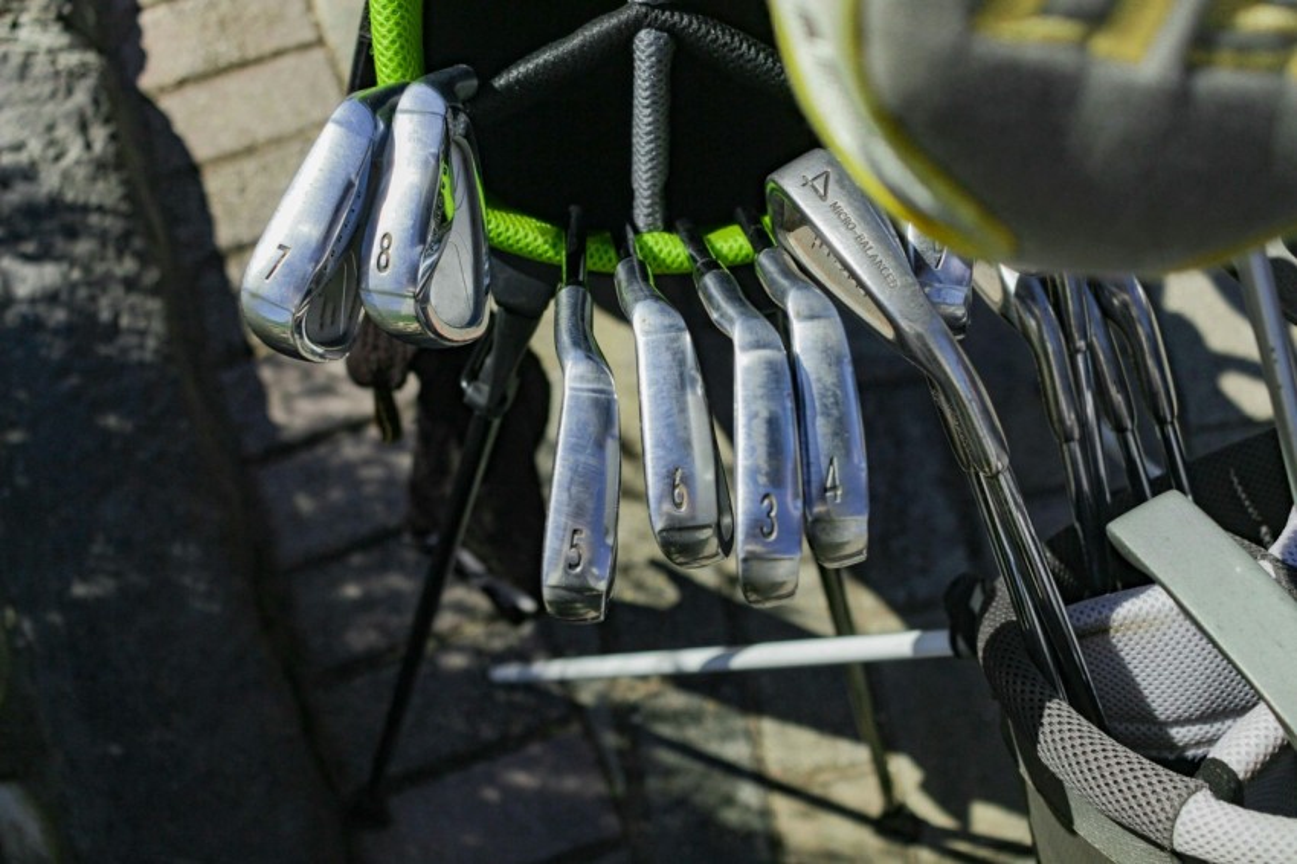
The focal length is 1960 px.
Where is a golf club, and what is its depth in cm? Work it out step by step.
Location: (954, 383)
Edges: (803, 159), (1100, 722)
Apparent size = √((1100 − 803)² + (722 − 159)²) = 637 px
Physical size ≈ 29.6 cm
Distance = focal length × physical size / apparent size = 1960 × 29.6 / 637 = 91.1 cm
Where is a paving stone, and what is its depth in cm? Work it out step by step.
Location: (435, 710)
Edges: (319, 731), (566, 701)
Apparent size = √((566 − 319)² + (731 − 701)²) = 249 px
Physical size ≈ 19.8 cm
Distance = focal length × physical size / apparent size = 1960 × 19.8 / 249 = 155.9 cm
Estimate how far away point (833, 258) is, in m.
0.915
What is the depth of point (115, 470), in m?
1.489
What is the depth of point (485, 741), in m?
1.552
